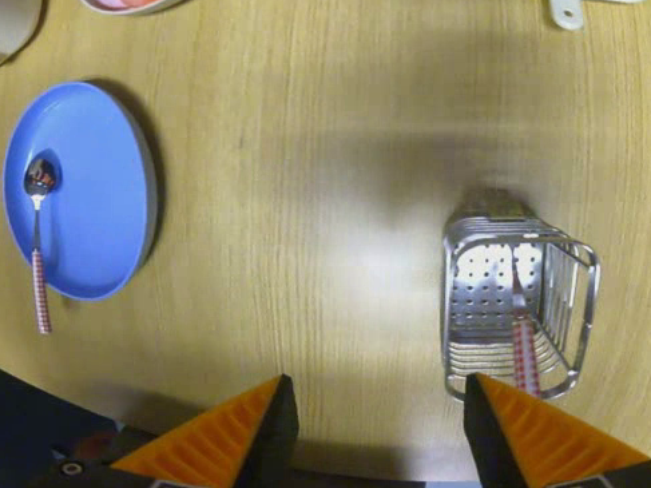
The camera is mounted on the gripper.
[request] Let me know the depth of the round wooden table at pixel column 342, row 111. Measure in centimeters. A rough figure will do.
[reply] 29 cm
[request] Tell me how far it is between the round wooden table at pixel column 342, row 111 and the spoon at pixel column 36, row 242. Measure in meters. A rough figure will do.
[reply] 0.32 m
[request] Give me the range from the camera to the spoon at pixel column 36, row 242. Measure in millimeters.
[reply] 361 mm
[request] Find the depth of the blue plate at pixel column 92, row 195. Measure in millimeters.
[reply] 354 mm
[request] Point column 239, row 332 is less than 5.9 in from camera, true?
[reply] no
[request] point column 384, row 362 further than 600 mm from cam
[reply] no
